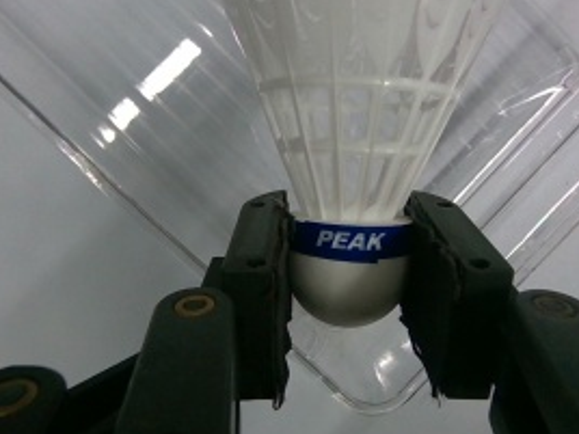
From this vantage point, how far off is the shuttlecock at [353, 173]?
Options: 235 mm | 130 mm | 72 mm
72 mm
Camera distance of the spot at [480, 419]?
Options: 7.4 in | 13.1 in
7.4 in
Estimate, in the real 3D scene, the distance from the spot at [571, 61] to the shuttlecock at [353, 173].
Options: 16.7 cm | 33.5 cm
16.7 cm
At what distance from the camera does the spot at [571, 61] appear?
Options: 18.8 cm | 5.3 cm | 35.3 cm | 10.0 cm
18.8 cm
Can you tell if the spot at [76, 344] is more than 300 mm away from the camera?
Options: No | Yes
No
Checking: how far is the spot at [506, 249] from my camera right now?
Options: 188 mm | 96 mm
188 mm
